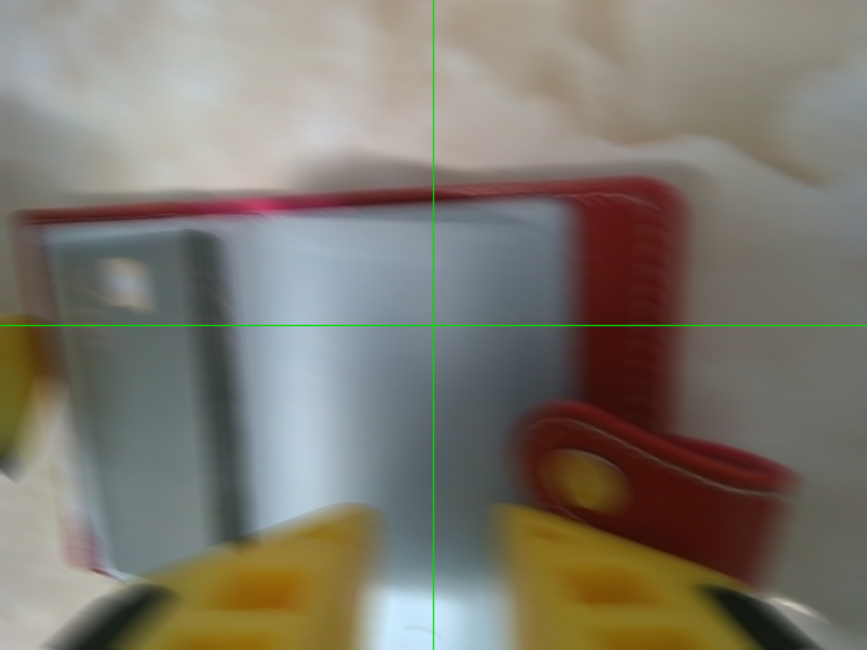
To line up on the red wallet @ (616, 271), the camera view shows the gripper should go up.
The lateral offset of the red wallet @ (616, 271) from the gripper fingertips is 28 mm right.
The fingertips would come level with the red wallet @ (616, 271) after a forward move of 10 mm.
